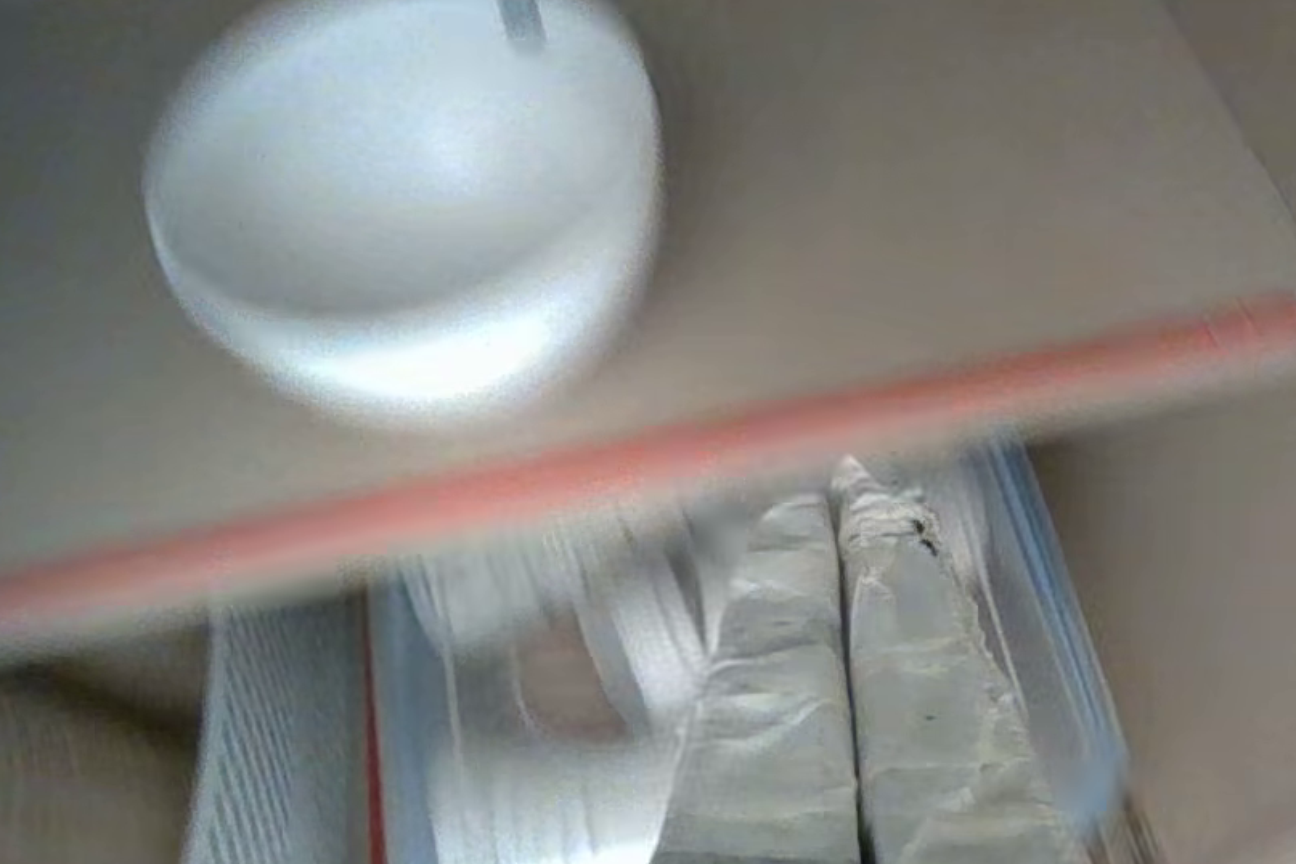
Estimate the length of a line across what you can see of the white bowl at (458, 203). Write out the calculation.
True size ≈ 12.5 cm
Edges: (146, 203), (659, 203)
Size in the image = 659 − 146 = 513 px
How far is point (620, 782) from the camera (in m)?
0.444
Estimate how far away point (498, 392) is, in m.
0.275
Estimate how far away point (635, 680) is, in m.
0.466
